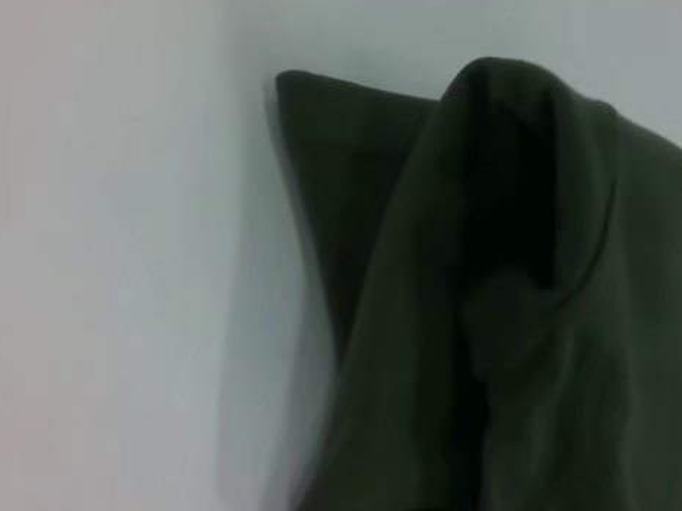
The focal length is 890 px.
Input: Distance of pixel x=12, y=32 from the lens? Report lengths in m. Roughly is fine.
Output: The camera is 0.19 meters from pixel x=12, y=32.
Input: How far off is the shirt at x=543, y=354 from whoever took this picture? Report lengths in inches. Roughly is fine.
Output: 7 inches or so.
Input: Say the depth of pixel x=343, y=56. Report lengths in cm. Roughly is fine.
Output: That's 24 centimeters.
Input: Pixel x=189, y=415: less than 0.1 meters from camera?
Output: No
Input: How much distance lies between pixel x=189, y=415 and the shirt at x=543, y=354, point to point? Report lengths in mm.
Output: They're about 73 millimeters apart.
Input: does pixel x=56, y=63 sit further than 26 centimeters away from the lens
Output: No
